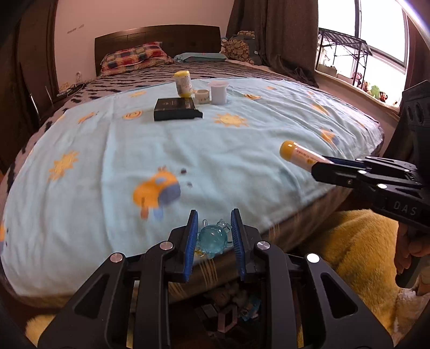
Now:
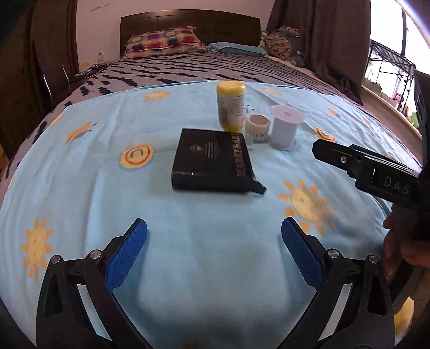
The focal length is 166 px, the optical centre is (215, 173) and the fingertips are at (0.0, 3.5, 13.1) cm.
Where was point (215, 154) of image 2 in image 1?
[175, 104]
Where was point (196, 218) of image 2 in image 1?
[167, 127]
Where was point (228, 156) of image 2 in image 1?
[182, 104]
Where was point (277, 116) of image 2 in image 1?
[211, 85]
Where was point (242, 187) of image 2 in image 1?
[190, 114]
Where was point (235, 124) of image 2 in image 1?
[186, 92]
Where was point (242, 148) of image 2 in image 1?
[190, 101]
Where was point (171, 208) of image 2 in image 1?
[154, 126]
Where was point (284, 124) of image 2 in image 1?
[216, 89]
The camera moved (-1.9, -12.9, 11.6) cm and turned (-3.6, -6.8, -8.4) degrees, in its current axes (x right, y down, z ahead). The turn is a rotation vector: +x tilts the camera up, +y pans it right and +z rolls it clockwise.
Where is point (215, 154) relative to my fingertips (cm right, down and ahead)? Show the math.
Match in image 1: (175, 104)
Lens distortion: too large to triangulate
Estimated depth: about 15.2 cm
Right of the camera = (x - centre x) * depth / focal length = (215 - 215) * 15.2 / 166 = 0.0 cm
Down from the camera = (y - centre y) * depth / focal length = (154 - 173) * 15.2 / 166 = -1.7 cm
Offset = (right, down, depth) - fingertips = (0.0, -1.7, 15.2) - (0.0, 3.5, 13.1) = (0.0, -5.2, 2.1) cm
If I closed now, would that point be between the fingertips? no
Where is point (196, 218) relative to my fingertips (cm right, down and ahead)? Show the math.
Match in image 1: (167, 127)
Lens distortion: small
Corrected for the turn = (167, 127) rotated by (3.6, 6.8, 8.4) degrees = (195, 112)
Parallax in y = 112 - 218 = -106 px
Pixels from centre = 112 - 173 = -61 px
Depth = (focal length * move down - pixels from centre * move ahead) / parallax = (166 * (-12.9) - (-61) * 11.6) / (-106) = (-2141.4 - (-707.6)) / (-106) = -1433.8 / (-106) = 13.5 cm
Right of the camera = (x - centre x) * depth / focal length = (196 - 215) * 13.5 / 166 = -1.5 cm
Down from the camera = (y - centre y) * depth / focal length = (218 - 173) * 13.5 / 166 = 3.7 cm
Offset = (right, down, depth) - fingertips = (-1.5, 3.7, 13.5) - (0.0, 3.5, 13.1) = (-1.5, 0.2, 0.4) cm
If I closed now, would that point be between the fingertips? yes
